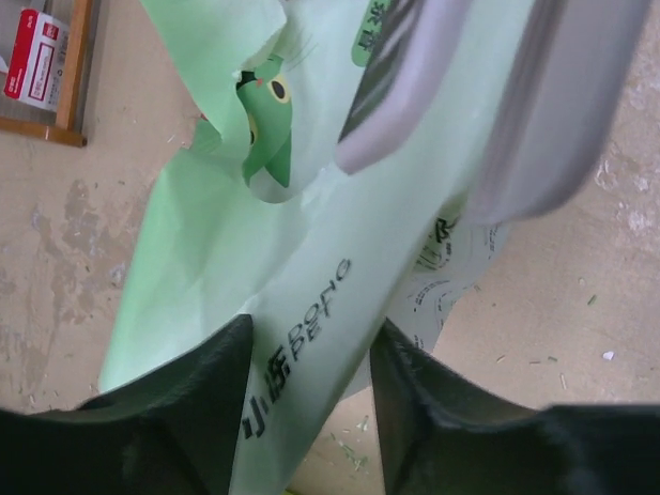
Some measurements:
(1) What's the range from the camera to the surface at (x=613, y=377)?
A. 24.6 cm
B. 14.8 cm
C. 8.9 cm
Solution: A
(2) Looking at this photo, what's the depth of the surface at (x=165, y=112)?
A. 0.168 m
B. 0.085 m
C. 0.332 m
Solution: C
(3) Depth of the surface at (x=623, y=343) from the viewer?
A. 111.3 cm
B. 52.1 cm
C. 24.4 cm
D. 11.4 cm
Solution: C
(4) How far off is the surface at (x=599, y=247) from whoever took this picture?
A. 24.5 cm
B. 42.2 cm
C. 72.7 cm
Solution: A
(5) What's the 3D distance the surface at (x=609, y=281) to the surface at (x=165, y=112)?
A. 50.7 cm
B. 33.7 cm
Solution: B
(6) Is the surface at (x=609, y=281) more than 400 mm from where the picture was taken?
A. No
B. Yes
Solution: A
